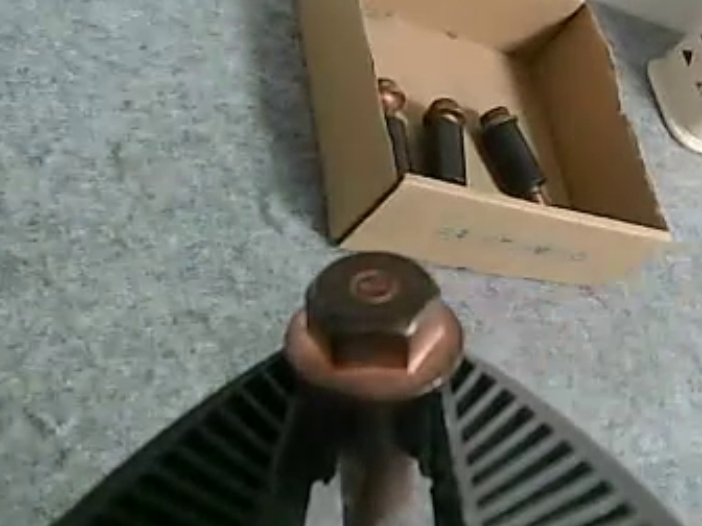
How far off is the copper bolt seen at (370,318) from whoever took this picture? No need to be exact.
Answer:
Around 116 mm.
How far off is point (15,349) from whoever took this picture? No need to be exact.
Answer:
Around 297 mm.
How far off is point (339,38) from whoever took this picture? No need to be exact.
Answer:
Around 401 mm.
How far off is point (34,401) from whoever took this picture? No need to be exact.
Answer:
Around 293 mm.
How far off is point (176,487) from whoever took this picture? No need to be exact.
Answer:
Around 101 mm.
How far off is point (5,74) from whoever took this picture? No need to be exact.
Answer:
Around 345 mm.
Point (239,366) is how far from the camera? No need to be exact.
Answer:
Around 332 mm.
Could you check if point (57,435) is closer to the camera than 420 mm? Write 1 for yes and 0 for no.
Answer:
1
